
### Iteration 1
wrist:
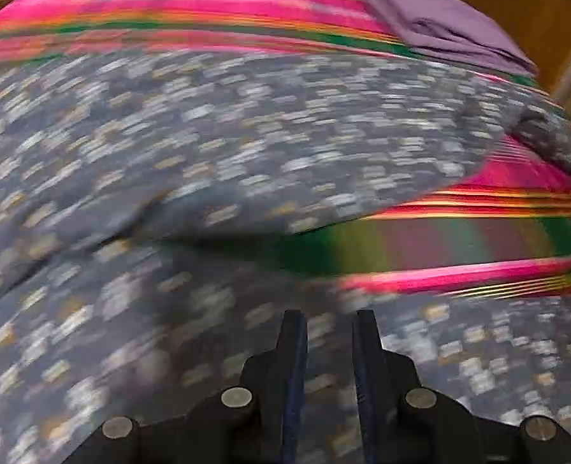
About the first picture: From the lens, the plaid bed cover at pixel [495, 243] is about 21.7 cm away.
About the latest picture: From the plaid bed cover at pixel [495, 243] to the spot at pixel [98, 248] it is 22.4 cm.

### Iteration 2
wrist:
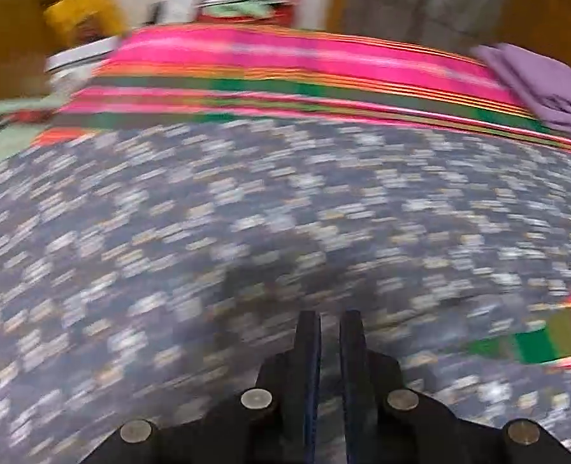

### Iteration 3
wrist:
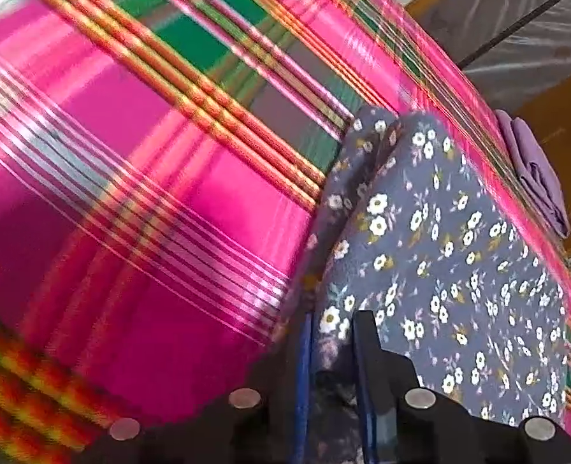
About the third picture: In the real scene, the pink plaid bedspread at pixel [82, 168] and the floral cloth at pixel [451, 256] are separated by 16.6 cm, point to point.
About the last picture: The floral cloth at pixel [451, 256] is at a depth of 17.8 cm.
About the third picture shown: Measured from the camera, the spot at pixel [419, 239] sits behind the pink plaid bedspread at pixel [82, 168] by 4.0 cm.
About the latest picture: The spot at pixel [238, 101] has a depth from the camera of 18.6 cm.
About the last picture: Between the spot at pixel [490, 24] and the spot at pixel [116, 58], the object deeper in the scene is the spot at pixel [490, 24].
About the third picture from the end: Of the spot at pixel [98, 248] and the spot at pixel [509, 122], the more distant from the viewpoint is the spot at pixel [509, 122].
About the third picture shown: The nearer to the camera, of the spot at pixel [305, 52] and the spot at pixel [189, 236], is the spot at pixel [189, 236].
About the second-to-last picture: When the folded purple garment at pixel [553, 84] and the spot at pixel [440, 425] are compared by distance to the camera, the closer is the spot at pixel [440, 425].
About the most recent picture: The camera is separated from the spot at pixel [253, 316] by 13.9 cm.
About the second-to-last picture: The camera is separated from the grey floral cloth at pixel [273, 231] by 23.2 cm.
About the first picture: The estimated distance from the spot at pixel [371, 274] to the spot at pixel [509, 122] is 19.8 cm.
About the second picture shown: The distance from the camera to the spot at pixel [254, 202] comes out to 24.7 cm.
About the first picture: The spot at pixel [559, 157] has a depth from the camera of 28.7 cm.
